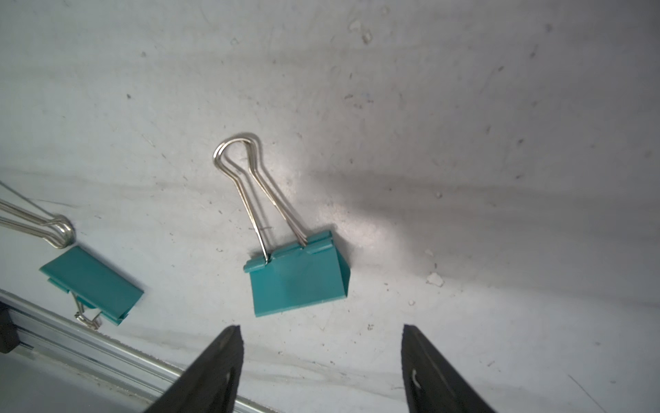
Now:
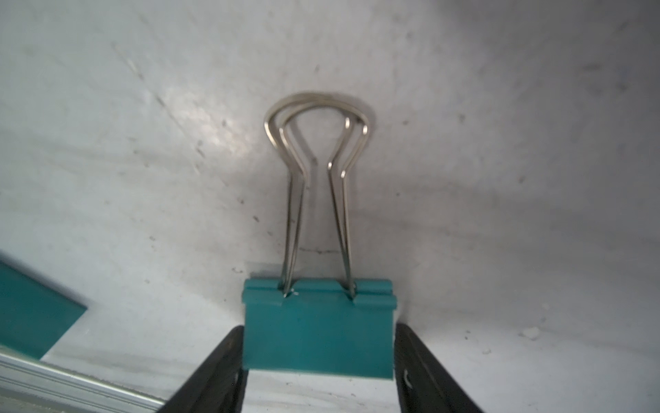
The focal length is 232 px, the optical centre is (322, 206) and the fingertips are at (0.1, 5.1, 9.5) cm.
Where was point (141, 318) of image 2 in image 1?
[174, 297]
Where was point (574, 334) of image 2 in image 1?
[469, 276]
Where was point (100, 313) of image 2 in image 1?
[151, 295]
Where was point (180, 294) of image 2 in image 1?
[192, 273]
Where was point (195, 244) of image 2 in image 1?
[193, 234]
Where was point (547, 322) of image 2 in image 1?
[439, 267]
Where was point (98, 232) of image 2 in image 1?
[144, 234]
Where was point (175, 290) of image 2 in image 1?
[189, 270]
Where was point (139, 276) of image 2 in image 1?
[168, 262]
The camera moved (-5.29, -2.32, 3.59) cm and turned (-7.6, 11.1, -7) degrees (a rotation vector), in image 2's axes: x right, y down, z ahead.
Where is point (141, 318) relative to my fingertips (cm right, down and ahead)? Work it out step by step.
Match in image 1: (174, 297)
Lens distortion: small
Corrected for the turn = (174, 297) rotated by (7.6, -11.1, 7) degrees = (99, 251)
Parallax in y = 251 − 318 = -67 px
Pixels from centre = 251 − 206 = 45 px
Depth = (focal length × move down − pixels from centre × move ahead) / parallax = (232 × (-2.32) − 45 × 3.59) / (-67) = (-538.24 − 161.55) / (-67) = -699.79 / (-67) = 10.4 cm
Right of the camera ≈ -8.1 cm
Down from the camera ≈ 4.7 cm
Offset = (right, down, depth) − fingertips = (-8.1, 4.7, 10.4) − (0.1, 5.1, 9.5) = (-8.2, -0.4, 0.9) cm
Would closing now pinch that exact spot? no
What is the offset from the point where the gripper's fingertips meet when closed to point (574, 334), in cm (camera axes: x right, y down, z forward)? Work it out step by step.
Match in image 1: (469, 276)
Lens distortion: small
Corrected for the turn = (469, 276) rotated by (7.6, -11.1, 7) degrees = (402, 251)
Parallax in x = 402 − 574 = -172 px
Pixels from centre = 402 − 322 = 80 px
Depth = (focal length × move right − pixels from centre × move ahead) / parallax = (232 × (-5.29) − 80 × 3.59) / (-172) = (-1227.28 − 287.2) / (-172) = -1514.48 / (-172) = 8.8 cm
Right of the camera ≈ 9.7 cm
Down from the camera ≈ 4.6 cm
Offset = (right, down, depth) − fingertips = (9.7, 4.6, 8.8) − (0.1, 5.1, 9.5) = (9.6, -0.5, -0.7) cm
Would closing now pinch that exact spot? no
